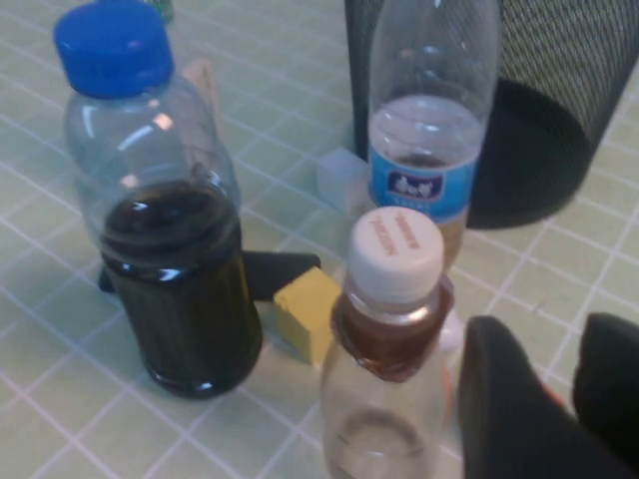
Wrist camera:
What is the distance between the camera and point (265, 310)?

Approximately 469 mm.

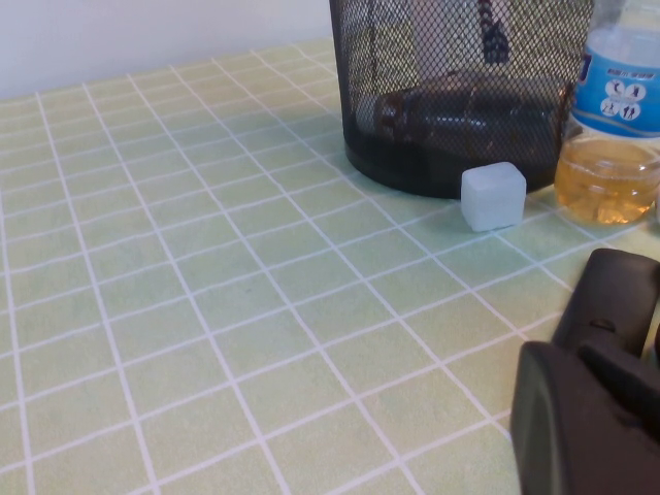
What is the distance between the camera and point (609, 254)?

Approximately 342 mm.

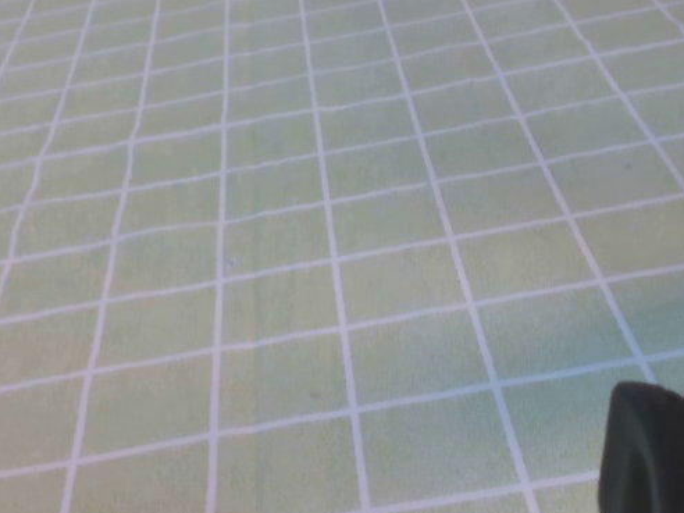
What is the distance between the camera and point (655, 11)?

Approximately 443 mm.

